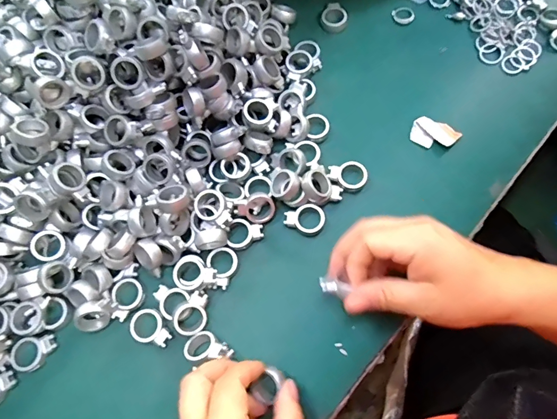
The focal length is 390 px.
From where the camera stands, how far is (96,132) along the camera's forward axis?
0.34 metres

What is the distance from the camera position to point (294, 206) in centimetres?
33.8

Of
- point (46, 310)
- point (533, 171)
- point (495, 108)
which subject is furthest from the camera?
point (533, 171)

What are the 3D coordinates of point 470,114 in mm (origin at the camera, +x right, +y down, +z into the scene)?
(178, -88, 363)

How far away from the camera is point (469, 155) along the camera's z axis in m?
0.35

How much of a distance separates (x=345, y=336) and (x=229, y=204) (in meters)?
0.14

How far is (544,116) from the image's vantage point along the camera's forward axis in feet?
1.17

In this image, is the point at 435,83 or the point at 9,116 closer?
the point at 9,116

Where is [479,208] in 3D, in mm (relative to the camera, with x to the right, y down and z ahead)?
(172, -1, 337)

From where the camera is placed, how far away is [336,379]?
0.988 feet

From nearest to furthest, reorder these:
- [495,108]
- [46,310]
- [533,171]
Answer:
1. [46,310]
2. [495,108]
3. [533,171]

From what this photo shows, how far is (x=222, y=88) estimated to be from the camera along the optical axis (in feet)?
1.13

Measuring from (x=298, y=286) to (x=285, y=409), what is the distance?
3.71 inches

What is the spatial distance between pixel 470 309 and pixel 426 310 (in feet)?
0.09

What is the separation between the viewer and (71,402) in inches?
12.07

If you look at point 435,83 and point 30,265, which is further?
point 435,83

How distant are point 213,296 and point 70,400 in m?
0.14

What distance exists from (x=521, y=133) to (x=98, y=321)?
39.8cm

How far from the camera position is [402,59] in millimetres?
394

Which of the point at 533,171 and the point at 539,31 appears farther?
the point at 533,171

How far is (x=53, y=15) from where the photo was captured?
0.34 m

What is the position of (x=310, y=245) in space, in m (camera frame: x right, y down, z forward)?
(0.028, 0.031, 0.334)

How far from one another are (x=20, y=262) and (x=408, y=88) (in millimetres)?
390
